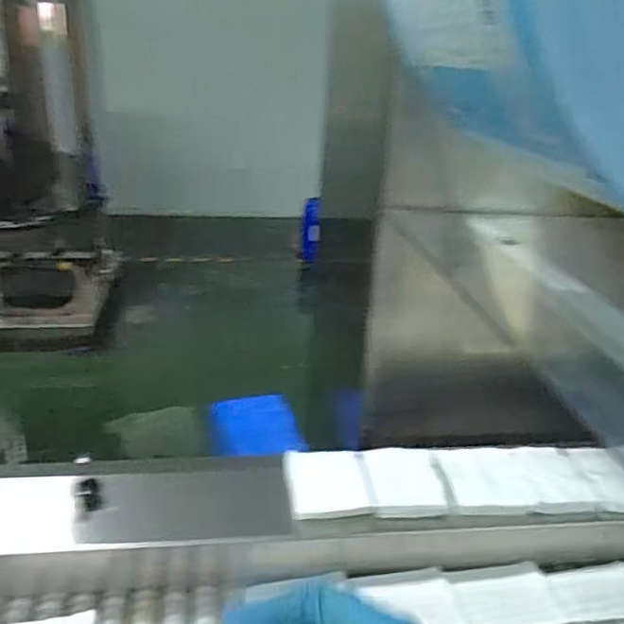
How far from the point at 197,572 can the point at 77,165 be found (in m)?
2.447

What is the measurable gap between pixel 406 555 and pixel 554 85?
0.454 m

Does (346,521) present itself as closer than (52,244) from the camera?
Yes

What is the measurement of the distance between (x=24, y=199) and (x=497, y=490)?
2451 millimetres

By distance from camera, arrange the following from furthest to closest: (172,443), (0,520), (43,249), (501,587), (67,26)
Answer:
(43,249) > (67,26) > (172,443) > (0,520) > (501,587)

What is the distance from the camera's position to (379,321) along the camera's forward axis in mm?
723

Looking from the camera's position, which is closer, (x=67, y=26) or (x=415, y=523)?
(x=415, y=523)

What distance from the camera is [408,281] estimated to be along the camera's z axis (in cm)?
70.1

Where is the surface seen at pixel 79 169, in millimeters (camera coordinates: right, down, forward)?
(-1030, -632, 2684)

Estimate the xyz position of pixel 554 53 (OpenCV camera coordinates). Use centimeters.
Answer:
(9.7, -10.4, 24.3)

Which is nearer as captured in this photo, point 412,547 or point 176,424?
point 412,547

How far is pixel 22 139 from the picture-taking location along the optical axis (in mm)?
2432

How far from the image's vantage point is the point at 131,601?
1.764 ft

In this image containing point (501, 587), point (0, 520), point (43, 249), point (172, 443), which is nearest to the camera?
point (501, 587)

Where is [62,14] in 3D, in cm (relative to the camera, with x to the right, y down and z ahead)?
(-95.2, -113.6, 231.0)

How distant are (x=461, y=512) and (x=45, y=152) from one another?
2472 mm

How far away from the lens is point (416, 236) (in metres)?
0.680

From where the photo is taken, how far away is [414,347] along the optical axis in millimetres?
724

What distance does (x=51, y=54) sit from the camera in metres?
2.367

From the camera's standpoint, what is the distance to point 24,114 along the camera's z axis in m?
2.396

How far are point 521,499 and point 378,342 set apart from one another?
0.784 ft

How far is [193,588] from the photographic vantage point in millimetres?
558

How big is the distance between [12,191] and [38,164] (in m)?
0.155
